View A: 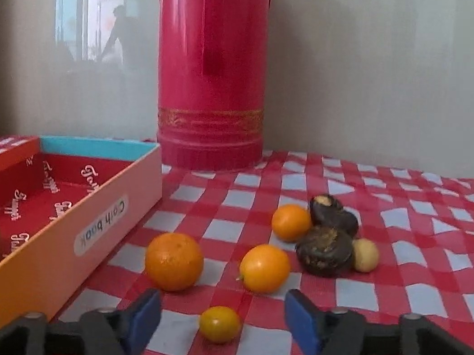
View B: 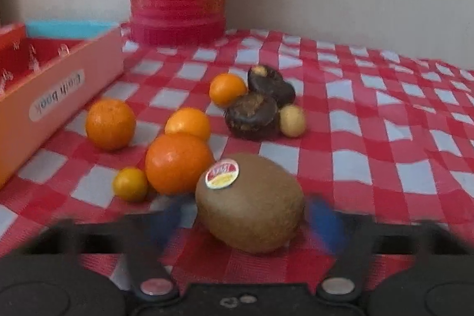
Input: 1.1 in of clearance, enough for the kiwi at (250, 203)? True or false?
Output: false
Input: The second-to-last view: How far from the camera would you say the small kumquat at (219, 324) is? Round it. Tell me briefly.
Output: It's about 7 in away.
